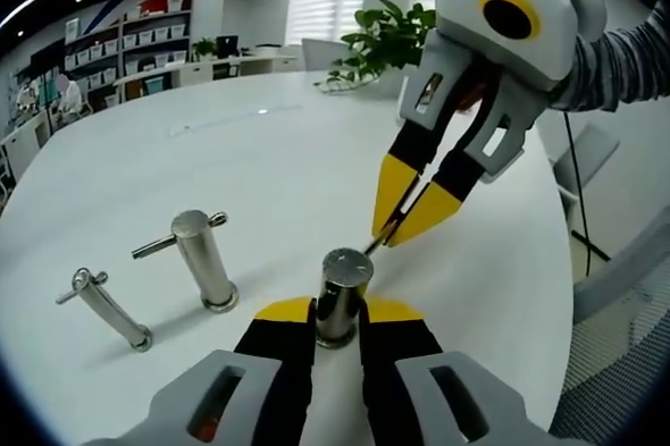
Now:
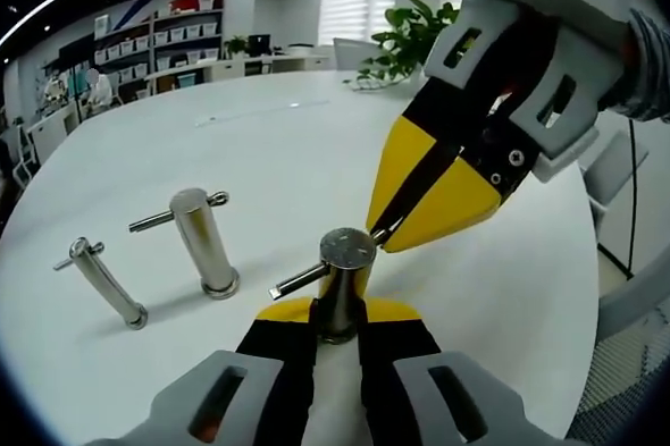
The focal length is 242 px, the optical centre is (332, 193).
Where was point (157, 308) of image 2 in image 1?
[160, 327]
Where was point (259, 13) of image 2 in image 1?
[227, 13]
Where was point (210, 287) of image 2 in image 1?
[211, 302]
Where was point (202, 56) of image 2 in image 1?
[170, 59]
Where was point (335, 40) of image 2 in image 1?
[303, 40]
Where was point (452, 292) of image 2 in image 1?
[434, 287]
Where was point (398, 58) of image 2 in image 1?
[367, 59]
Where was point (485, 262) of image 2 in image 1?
[462, 258]
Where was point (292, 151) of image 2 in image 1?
[270, 159]
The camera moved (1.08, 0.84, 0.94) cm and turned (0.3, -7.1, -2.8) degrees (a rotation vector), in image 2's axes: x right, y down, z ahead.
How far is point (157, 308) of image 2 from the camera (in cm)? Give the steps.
Same point in image 1: (160, 327)
Lens distortion: too large to triangulate
Depth by eye ~ 10.7 cm
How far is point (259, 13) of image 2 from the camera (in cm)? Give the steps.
Same point in image 1: (227, 13)
Lens distortion: too large to triangulate
Depth by eye ~ 396.8 cm
